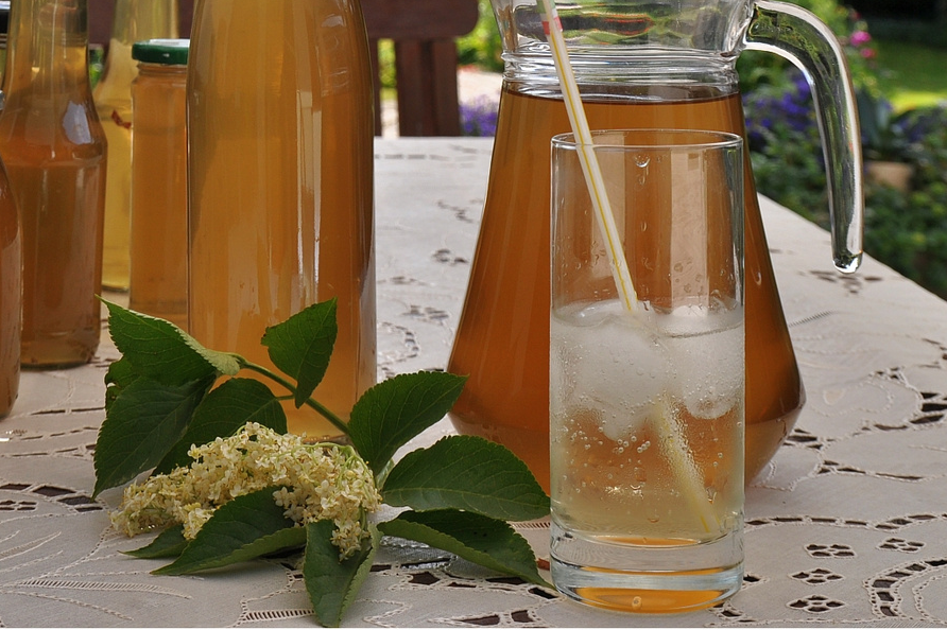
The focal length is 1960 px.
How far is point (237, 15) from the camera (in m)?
0.794
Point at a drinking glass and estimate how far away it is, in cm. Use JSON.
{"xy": [647, 371], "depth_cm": 65.3}
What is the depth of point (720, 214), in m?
0.659
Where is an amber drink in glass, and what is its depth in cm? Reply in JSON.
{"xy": [281, 52], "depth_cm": 78.4}
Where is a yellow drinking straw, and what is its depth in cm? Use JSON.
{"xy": [579, 139], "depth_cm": 65.7}
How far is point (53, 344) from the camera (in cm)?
90.8
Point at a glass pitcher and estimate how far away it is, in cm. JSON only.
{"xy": [629, 85], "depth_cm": 74.2}
